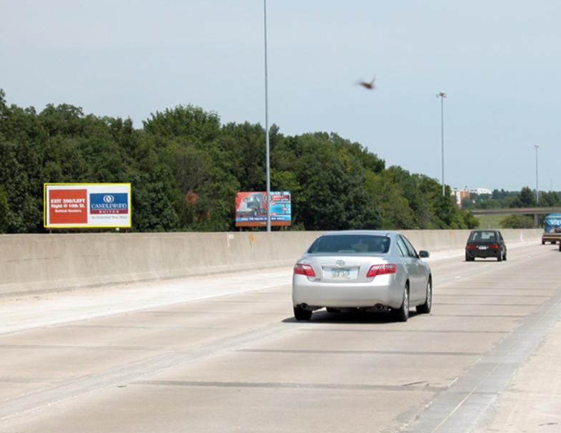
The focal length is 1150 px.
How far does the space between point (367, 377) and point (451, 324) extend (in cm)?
667

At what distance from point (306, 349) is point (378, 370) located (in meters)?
2.34

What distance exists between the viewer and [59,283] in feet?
86.9

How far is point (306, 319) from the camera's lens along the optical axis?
63.7 ft

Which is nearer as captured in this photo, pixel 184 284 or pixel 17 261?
pixel 17 261

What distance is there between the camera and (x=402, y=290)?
18798 mm

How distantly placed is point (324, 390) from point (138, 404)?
1935mm

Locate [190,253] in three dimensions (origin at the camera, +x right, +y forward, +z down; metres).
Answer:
(-2.71, 34.50, 1.10)

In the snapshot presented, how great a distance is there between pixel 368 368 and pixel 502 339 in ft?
12.2

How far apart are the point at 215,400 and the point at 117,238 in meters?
19.2

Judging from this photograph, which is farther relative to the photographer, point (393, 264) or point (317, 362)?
point (393, 264)

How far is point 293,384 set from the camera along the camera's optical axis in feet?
38.8

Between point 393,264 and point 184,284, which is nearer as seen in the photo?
point 393,264

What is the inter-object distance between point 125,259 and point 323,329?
13.0 metres

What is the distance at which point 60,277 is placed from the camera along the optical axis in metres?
26.6

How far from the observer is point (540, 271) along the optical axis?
39971 millimetres

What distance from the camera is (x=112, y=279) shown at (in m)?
29.2

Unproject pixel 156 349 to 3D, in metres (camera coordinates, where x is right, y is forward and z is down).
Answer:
(-1.62, 14.96, 1.73)

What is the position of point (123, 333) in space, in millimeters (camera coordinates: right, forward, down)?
(-2325, 17085, 1743)

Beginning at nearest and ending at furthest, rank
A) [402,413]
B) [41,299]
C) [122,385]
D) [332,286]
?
[402,413], [122,385], [332,286], [41,299]

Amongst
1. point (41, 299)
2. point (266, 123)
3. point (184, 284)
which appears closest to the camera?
point (41, 299)

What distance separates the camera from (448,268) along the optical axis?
43.4 meters

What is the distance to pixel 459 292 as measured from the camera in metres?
27.7
